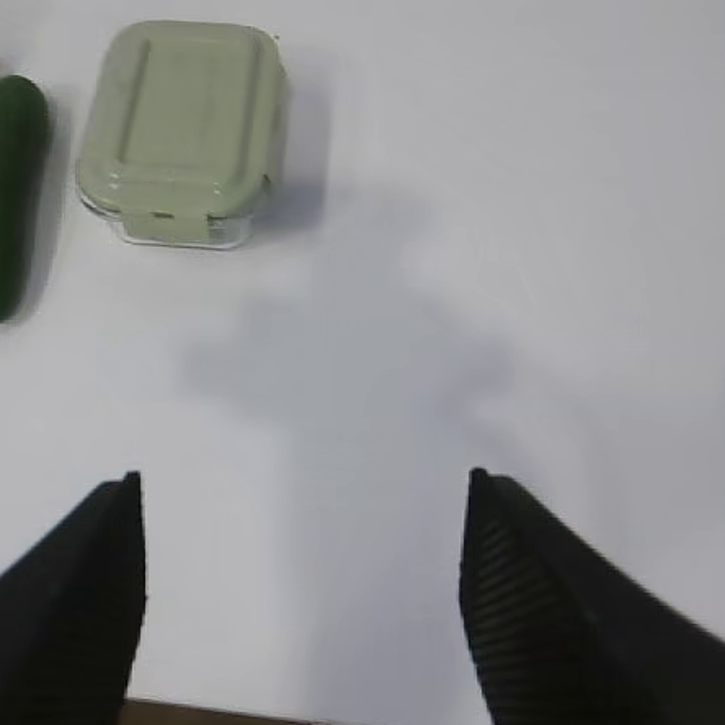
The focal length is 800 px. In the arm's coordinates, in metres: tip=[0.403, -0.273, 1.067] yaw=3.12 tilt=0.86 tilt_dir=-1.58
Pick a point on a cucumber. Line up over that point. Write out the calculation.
Cucumber: at (8, 129)
Spot straight below the gripper: (299, 669)
Offset right in the image ≈ -0.164 m
Offset up in the image ≈ 0.292 m
Image right, in the arm's axes = (cos(yaw), sin(yaw)) = (cos(3.12), sin(3.12)) = (-1.000, 0.022)
Image up, in the arm's axes = (-sin(yaw), cos(yaw)) = (-0.022, -1.000)
Move = offset right * image right + offset up * image up = -0.164 * (-1.000, 0.022) + 0.292 * (-0.022, -1.000) = (0.158, -0.296) m
Target = tip + move = (0.403, -0.273) + (0.158, -0.296) = (0.561, -0.569) m
Length of the move = sqrt(0.158^2 + (-0.296)^2) = 0.336 m
Lined up already (within 0.02 m)? 0.336 >= 0.02, so no
